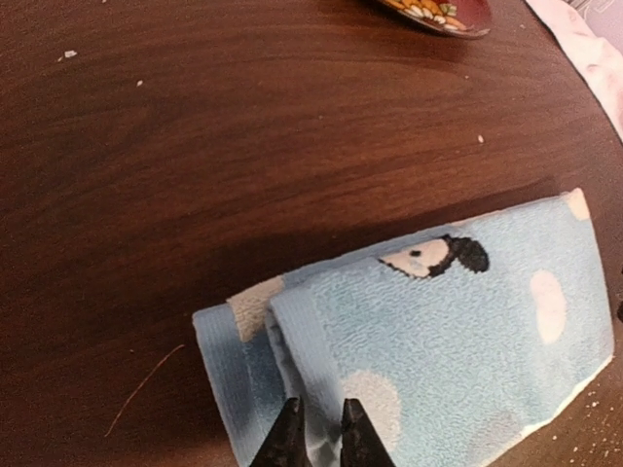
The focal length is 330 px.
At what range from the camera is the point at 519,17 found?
0.27 m

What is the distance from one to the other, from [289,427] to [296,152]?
0.376 ft

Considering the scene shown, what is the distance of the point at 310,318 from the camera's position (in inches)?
4.07

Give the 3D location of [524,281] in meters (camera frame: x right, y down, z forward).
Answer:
(0.105, 0.020, 0.146)

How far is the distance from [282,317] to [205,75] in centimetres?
12.3

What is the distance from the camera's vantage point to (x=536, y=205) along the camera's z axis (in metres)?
0.17

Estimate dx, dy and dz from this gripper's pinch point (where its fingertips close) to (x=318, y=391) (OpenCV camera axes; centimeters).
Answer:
(-0.1, -0.6, 0.4)

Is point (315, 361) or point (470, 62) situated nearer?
point (315, 361)

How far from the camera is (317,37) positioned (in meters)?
0.17

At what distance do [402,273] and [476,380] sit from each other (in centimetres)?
6.3

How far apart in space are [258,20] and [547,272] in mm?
221

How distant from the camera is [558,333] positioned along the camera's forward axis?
0.495ft

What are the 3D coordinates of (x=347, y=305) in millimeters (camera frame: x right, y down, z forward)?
(9, 21, 109)

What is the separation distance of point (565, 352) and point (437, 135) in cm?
15.1

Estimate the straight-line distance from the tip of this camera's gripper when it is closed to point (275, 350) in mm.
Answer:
25

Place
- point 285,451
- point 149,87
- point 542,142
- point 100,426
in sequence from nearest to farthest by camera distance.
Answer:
point 285,451, point 100,426, point 149,87, point 542,142

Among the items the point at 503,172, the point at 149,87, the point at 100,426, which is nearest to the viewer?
the point at 100,426

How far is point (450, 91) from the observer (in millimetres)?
188

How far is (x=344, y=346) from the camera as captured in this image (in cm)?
10.6

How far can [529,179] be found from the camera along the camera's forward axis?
0.19 m

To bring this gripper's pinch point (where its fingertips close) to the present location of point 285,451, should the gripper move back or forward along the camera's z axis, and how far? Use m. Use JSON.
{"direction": "back", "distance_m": 0.030}

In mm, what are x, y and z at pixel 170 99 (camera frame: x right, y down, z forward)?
(-71, -68, 134)

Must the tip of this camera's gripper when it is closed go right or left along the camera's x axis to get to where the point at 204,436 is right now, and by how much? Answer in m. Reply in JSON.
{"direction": "left", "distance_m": 0.047}

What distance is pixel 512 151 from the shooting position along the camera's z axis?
0.640ft

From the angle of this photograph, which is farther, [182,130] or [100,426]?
[182,130]

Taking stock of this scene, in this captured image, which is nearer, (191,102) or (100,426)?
(100,426)

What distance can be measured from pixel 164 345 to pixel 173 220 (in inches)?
1.99
